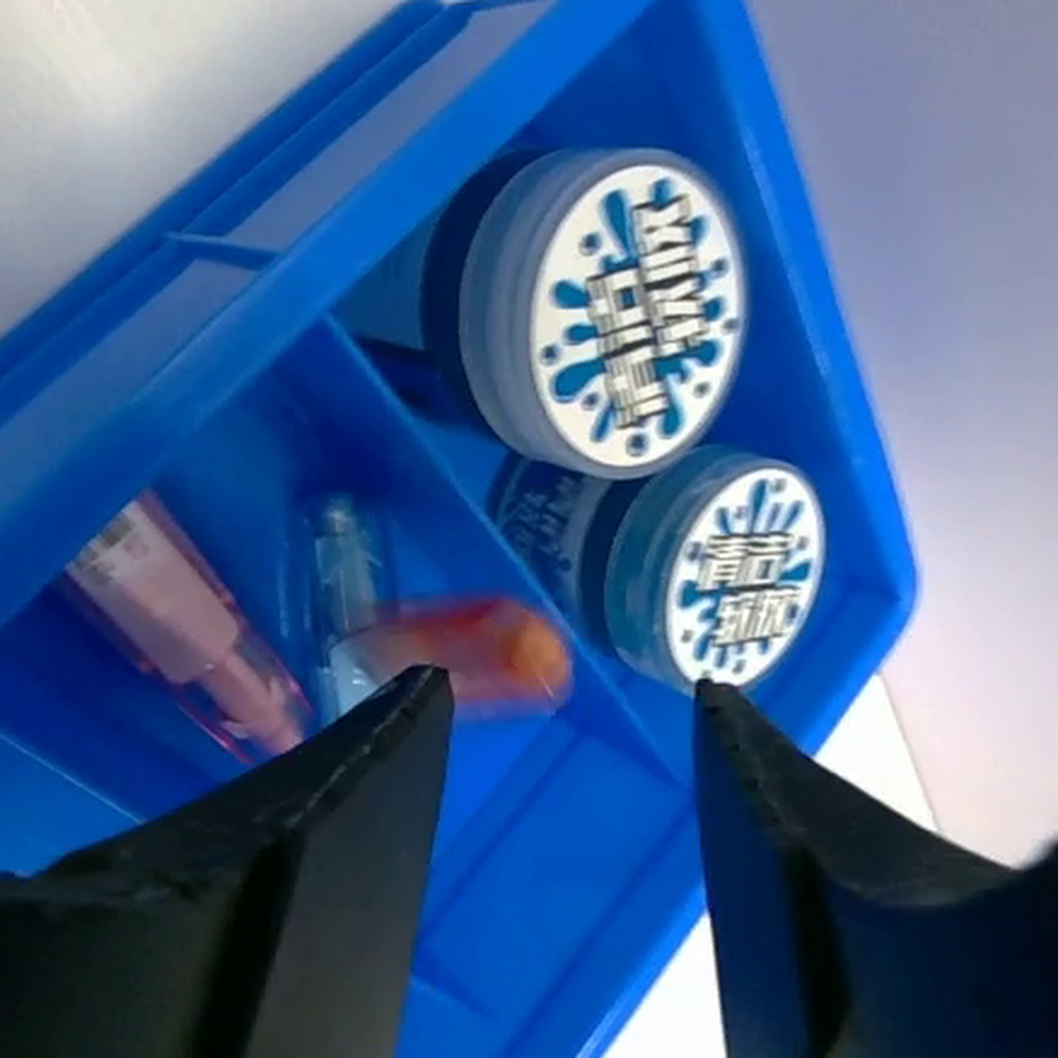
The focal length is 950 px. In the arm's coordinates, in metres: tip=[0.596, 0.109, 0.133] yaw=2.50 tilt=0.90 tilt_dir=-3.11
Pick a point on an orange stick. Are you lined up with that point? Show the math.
Orange stick: pixel (472, 648)
Spot straight below the gripper: (260, 539)
Offset right in the image ≈ 0.016 m
Offset up in the image ≈ -0.013 m
Image right, in the arm's axes = (cos(yaw), sin(yaw)) = (cos(2.50), sin(2.50)) = (-0.801, 0.598)
Image up, in the arm's axes = (-sin(yaw), cos(yaw)) = (-0.598, -0.801)
Move = offset right · image right + offset up · image up = 0.016 · (-0.801, 0.598) + (-0.013) · (-0.598, -0.801) = (-0.005, 0.020) m
New position = tip + move = (0.596, 0.109) + (-0.005, 0.020) = (0.591, 0.129) m
Distance to move = √((-0.005)² + 0.020²) = 0.021 m
Lined up (within 0.02 m)? 0.021 ≥ 0.02, so no
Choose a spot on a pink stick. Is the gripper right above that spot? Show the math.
Pink stick: pixel (182, 619)
Spot straight below the gripper: (260, 539)
Offset right in the image ≈ -0.025 m
Offset up in the image ≈ -0.009 m
Image right, in the arm's axes = (cos(yaw), sin(yaw)) = (cos(2.50), sin(2.50)) = (-0.801, 0.598)
Image up, in the arm's axes = (-sin(yaw), cos(yaw)) = (-0.598, -0.801)
Move = offset right · image right + offset up · image up = -0.025 · (-0.801, 0.598) + (-0.009) · (-0.598, -0.801) = (0.025, -0.008) m
New position = tip + move = (0.596, 0.109) + (0.025, -0.008) = (0.621, 0.101) m
Distance to move = √(0.025² + (-0.008)²) = 0.026 m
Lined up (within 0.02 m)? 0.026 ≥ 0.02, so no
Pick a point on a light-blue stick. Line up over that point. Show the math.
Light-blue stick: pixel (346, 619)
Spot straight below the gripper: (260, 539)
Offset right in the image ≈ 0.014 m
Offset up in the image ≈ -0.021 m
Image right, in the arm's axes = (cos(yaw), sin(yaw)) = (cos(2.50), sin(2.50)) = (-0.801, 0.598)
Image up, in the arm's axes = (-sin(yaw), cos(yaw)) = (-0.598, -0.801)
Move = offset right · image right + offset up · image up = 0.014 · (-0.801, 0.598) + (-0.021) · (-0.598, -0.801) = (0.001, 0.025) m
New position = tip + move = (0.596, 0.109) + (0.001, 0.025) = (0.597, 0.134) m
Distance to move = √(0.001² + 0.025²) = 0.025 m
Lined up before moving (within 0.02 m)? 0.025 ≥ 0.02, so no
